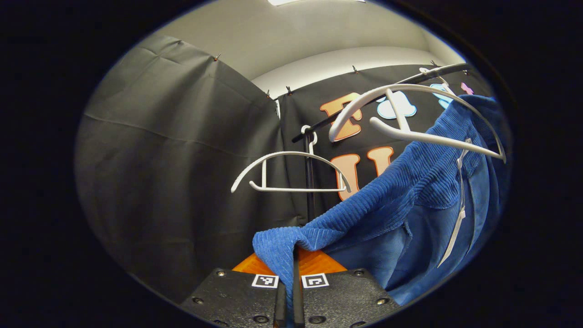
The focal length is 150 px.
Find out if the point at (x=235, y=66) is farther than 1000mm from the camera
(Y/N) Y
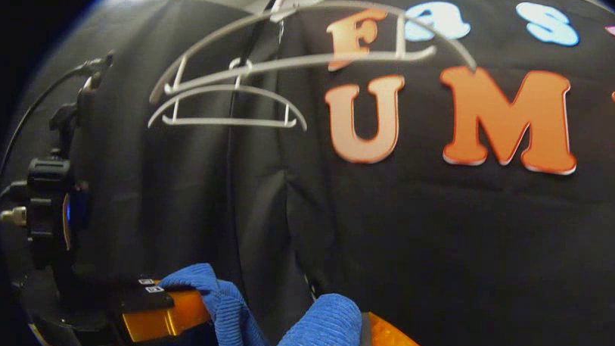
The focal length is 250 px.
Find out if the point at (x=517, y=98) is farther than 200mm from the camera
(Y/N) Y
